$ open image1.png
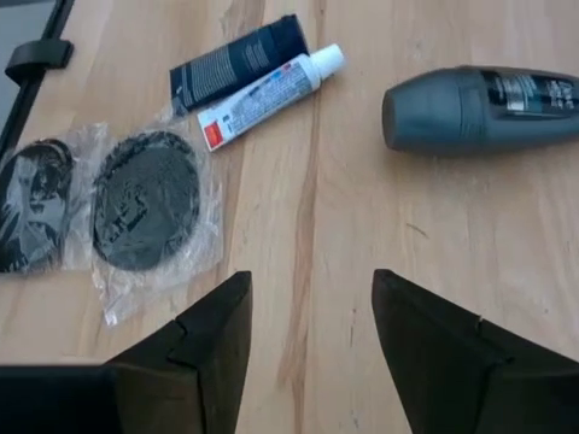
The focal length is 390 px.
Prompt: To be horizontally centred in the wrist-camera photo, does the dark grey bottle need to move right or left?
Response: Left.

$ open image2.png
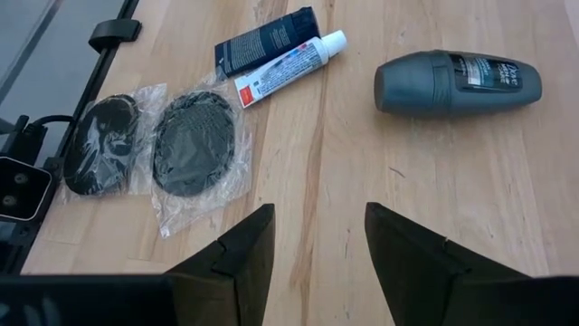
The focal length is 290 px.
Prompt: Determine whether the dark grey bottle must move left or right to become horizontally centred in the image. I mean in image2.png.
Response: Left.

